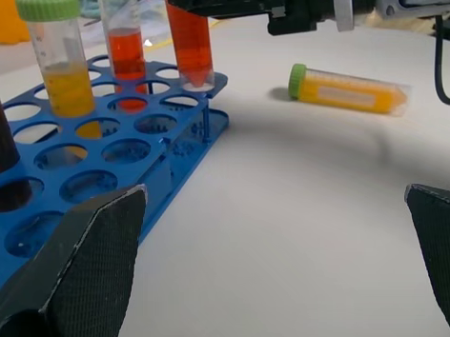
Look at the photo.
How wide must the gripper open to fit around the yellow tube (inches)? 1.3 in
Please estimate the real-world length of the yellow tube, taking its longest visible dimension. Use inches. 4.7 in
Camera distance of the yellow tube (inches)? 14.8 in
